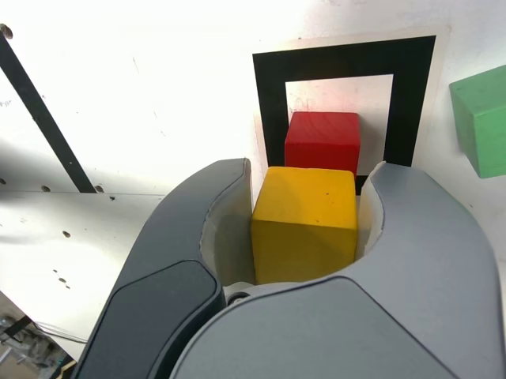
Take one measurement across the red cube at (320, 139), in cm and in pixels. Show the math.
True span ≈ 3.8 cm
Edges: (287, 135), (359, 145)
Span in the image = √((359 − 287)² + (145 − 135)²) = 73 px
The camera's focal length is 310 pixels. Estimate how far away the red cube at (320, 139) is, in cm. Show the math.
Depth = focal length × true span / span in the image = 310 × 3.8 / 73 = 16.1 cm
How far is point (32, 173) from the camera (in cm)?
29.3
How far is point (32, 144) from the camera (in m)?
0.269
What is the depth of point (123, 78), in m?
0.210
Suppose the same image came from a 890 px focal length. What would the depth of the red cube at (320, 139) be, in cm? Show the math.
Depth = focal length × true span / span in the image = 890 × 3.8 / 73 = 46.3 cm
